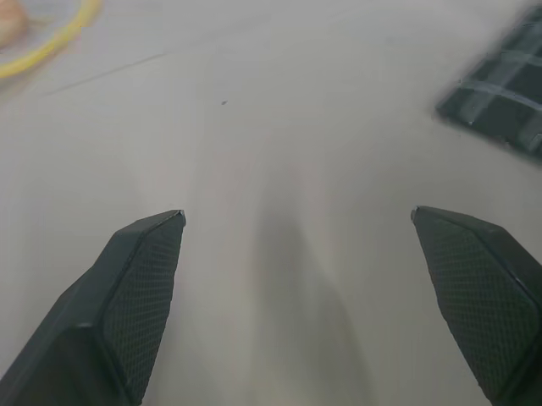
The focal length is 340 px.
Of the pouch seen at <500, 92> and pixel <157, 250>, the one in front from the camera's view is pixel <157, 250>.
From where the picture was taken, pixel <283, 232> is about 16 centimetres away.
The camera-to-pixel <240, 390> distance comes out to 12 centimetres.
